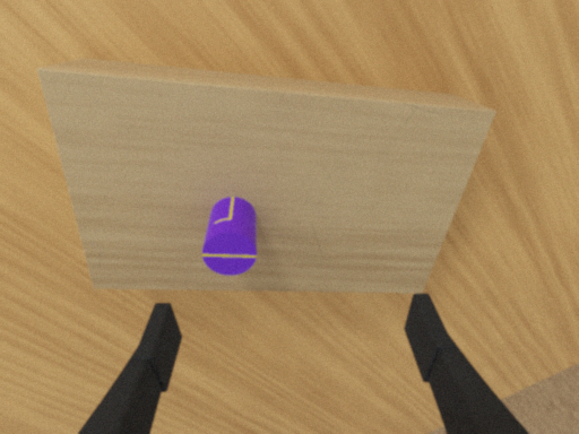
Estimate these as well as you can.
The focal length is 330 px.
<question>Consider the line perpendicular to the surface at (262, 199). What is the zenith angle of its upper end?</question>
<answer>Approx. 0°.</answer>
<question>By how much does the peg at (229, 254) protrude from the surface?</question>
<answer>Approx. 3.0 cm.</answer>
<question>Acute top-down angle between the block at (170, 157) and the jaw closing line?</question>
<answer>Approx. 8°.</answer>
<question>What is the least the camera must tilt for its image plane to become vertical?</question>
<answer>Approx. 59°.</answer>
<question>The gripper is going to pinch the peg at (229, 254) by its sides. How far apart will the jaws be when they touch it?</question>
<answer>Approx. 2.1 cm.</answer>
